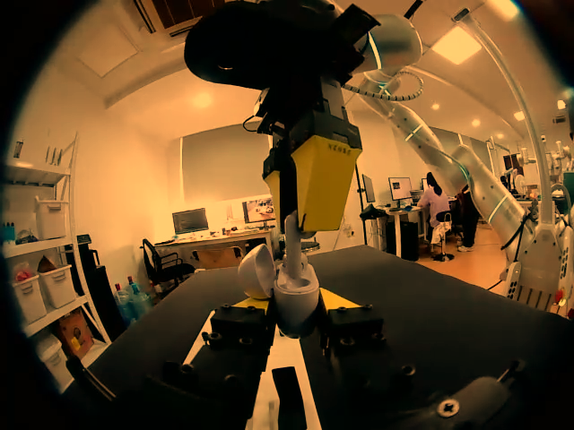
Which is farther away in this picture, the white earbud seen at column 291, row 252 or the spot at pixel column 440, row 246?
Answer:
The spot at pixel column 440, row 246
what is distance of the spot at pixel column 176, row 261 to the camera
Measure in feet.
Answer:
About 7.5 feet
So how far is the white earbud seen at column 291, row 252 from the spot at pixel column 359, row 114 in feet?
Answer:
About 11.4 feet
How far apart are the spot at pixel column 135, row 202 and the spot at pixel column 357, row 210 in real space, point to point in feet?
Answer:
About 10.9 feet
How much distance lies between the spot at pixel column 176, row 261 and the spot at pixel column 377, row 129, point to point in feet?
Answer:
About 12.8 feet
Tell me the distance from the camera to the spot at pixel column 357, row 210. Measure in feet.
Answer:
About 9.7 feet
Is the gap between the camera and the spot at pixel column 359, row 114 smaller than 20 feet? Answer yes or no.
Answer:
Yes
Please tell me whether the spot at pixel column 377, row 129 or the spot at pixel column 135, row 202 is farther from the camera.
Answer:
The spot at pixel column 377, row 129
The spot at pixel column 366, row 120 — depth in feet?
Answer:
About 9.3 feet
